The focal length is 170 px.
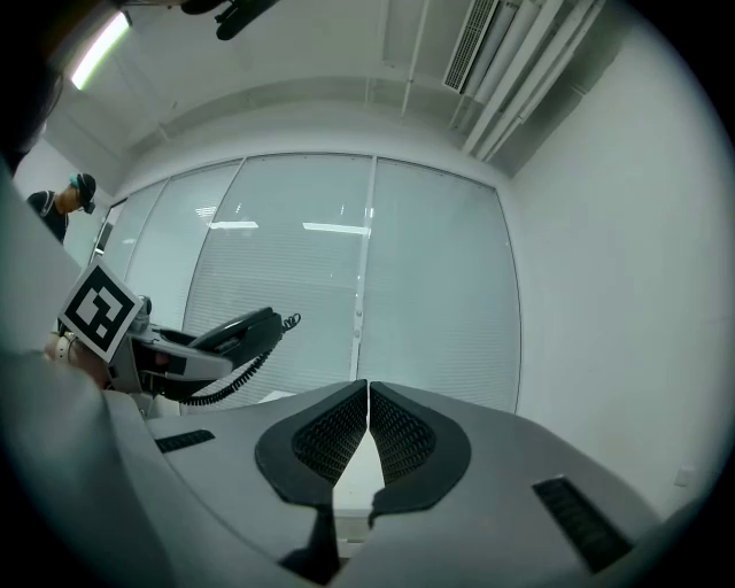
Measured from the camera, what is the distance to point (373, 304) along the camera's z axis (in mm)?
860

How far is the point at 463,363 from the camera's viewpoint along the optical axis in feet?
2.75

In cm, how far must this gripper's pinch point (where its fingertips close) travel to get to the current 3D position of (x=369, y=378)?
75.8

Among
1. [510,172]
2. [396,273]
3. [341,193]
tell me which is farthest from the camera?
[510,172]

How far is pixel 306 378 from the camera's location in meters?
0.75

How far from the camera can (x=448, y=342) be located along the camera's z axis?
33.62 inches

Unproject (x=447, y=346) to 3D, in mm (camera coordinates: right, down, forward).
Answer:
(410, 275, 850)

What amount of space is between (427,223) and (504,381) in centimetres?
109.3

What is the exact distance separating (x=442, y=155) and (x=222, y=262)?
181.8 cm

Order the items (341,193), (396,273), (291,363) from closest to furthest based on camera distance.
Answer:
(291,363), (396,273), (341,193)

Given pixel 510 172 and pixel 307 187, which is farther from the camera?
pixel 510 172

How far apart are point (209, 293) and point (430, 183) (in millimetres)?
1592

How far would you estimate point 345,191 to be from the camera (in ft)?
3.28

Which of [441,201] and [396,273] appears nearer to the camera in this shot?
[396,273]

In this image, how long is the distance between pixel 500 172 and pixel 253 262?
220.1 centimetres

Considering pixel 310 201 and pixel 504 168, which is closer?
pixel 310 201

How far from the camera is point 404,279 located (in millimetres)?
905

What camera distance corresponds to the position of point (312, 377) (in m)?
0.75

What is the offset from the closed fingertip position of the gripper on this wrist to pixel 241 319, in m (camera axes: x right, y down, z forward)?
(-0.162, -0.019, 0.092)

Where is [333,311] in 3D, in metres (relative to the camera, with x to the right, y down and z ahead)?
(-0.175, 0.087, 0.832)

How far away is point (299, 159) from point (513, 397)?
7.248 feet

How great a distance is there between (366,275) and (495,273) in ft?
2.76

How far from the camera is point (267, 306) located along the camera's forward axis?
803 millimetres

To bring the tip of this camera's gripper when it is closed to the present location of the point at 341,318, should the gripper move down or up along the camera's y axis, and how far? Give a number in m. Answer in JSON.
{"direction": "down", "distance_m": 0.067}

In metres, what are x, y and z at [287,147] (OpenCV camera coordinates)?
(-0.644, -1.155, 1.050)

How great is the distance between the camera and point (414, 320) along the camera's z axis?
0.86 m

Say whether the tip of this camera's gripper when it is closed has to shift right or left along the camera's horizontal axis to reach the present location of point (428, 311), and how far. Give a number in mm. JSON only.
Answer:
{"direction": "right", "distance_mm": 319}
